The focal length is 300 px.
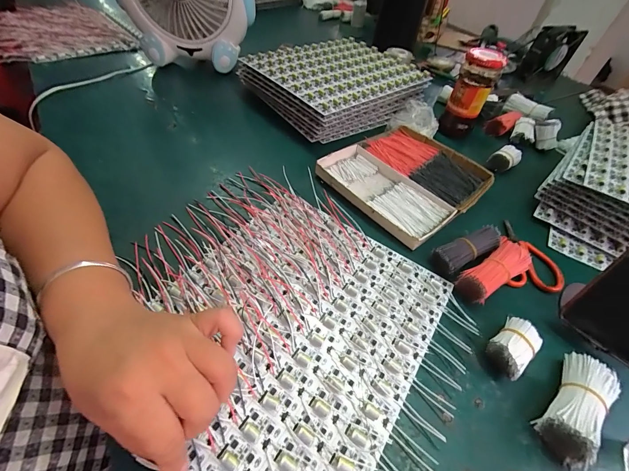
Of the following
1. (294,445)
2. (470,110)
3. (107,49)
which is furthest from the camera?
(107,49)

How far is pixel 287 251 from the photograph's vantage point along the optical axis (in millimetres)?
349

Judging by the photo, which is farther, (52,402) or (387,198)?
(387,198)

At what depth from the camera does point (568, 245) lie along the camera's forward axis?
396mm

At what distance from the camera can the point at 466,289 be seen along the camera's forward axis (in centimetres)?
32.5

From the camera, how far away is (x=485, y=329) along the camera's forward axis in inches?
11.96

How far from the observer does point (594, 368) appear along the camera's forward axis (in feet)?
0.872

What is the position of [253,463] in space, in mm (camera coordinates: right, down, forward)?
(-45, 168, 222)

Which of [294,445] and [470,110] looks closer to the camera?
[294,445]

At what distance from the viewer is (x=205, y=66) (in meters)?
0.692

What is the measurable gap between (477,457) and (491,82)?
51.7 centimetres

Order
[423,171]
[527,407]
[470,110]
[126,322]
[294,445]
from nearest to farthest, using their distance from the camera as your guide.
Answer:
[126,322]
[294,445]
[527,407]
[423,171]
[470,110]

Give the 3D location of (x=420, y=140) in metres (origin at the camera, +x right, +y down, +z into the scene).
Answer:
(0.177, -0.158, 0.506)

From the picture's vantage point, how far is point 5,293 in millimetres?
184

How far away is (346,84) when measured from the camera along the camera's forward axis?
0.526m

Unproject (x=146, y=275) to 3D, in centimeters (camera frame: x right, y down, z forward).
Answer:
(-17.2, 4.1, 31.0)

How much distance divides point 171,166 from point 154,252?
0.178 meters

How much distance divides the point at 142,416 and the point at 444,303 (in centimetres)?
28.5

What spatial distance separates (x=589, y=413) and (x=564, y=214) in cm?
28.3

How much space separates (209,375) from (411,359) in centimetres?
18.2

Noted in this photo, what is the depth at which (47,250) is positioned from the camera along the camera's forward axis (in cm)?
23.2

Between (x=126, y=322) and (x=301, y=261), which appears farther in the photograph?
(x=301, y=261)

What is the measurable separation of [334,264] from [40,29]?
0.857 m
